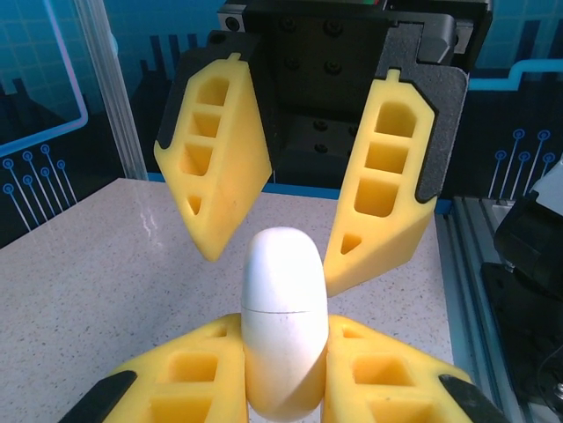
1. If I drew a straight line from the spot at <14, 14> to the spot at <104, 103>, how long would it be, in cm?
~21.5 centimeters
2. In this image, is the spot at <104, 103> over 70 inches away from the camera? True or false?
false
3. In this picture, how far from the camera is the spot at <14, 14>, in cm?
~57.2 centimeters
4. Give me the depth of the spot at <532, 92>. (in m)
~0.536 meters
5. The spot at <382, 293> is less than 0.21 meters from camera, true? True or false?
false
